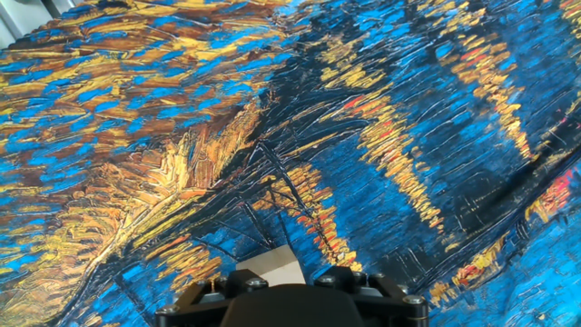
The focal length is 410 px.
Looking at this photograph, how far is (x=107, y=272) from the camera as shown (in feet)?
1.35

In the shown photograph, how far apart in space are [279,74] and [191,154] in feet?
0.40

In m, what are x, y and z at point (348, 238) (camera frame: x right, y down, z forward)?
(0.060, 0.077, 0.456)

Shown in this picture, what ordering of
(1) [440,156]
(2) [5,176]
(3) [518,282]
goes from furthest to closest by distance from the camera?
(3) [518,282] → (1) [440,156] → (2) [5,176]

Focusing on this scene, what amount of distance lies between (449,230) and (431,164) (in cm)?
8.0

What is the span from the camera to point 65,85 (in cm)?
39.1

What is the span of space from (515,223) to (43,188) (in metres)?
0.51

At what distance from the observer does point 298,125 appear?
1.428 feet

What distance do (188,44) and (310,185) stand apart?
19.1cm

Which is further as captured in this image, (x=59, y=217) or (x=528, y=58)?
(x=528, y=58)

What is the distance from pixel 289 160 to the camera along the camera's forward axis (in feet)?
1.43

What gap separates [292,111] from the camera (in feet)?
1.42

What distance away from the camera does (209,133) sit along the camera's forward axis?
41.9 cm

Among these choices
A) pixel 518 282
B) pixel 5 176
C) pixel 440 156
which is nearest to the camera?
pixel 5 176

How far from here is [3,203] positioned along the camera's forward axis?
15.35 inches

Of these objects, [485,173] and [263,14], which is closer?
[263,14]

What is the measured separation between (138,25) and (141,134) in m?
0.10

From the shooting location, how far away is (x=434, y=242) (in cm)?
47.5

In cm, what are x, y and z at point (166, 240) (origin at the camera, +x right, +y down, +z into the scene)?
(-13.0, 7.3, 42.1)

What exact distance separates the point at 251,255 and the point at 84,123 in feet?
0.69

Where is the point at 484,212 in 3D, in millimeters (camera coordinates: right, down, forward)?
(222, 50, 480)

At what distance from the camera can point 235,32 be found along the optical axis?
0.41 meters

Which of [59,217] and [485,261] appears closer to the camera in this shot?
[59,217]
